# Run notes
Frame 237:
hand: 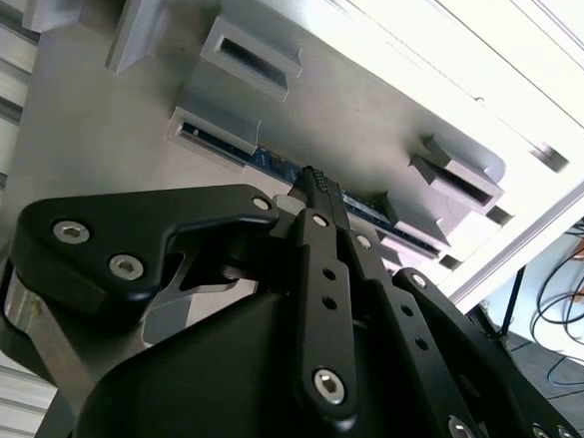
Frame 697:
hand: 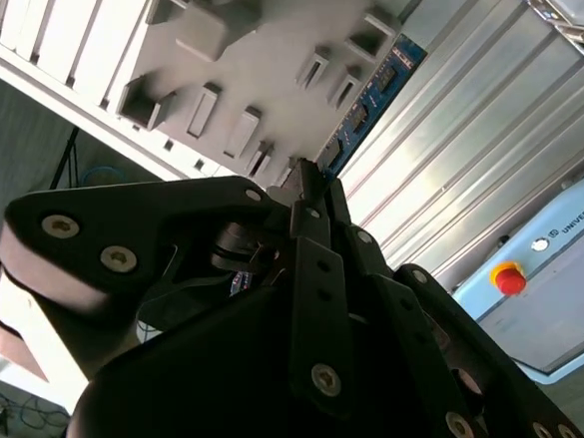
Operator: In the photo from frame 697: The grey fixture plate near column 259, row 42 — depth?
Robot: 372 mm
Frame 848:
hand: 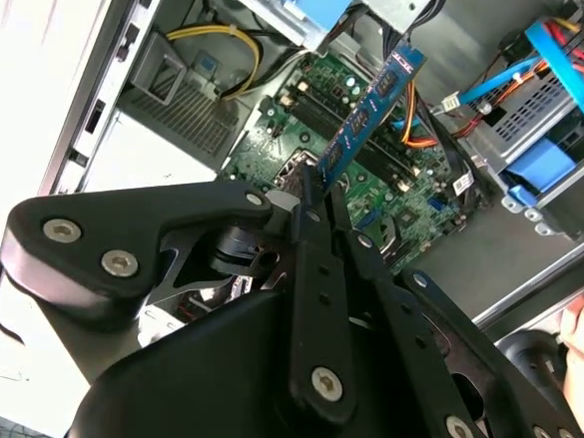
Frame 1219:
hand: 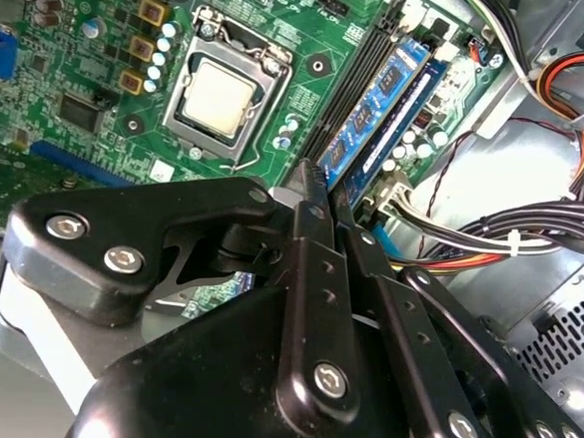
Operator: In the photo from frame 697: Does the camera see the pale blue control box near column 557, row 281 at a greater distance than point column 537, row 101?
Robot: Yes
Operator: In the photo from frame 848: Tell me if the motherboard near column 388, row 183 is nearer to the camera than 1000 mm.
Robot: Yes
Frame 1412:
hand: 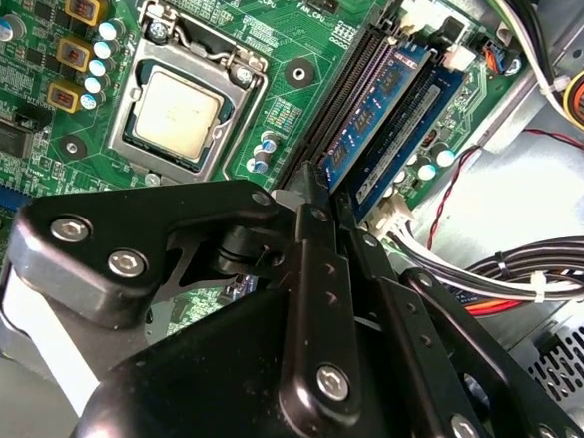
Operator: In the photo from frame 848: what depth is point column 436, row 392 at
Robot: 75 mm
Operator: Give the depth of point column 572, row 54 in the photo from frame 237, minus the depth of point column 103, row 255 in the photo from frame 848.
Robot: 104 mm
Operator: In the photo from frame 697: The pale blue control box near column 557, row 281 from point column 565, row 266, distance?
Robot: 24 mm
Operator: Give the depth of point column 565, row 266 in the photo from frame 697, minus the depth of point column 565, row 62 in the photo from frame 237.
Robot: 270 mm
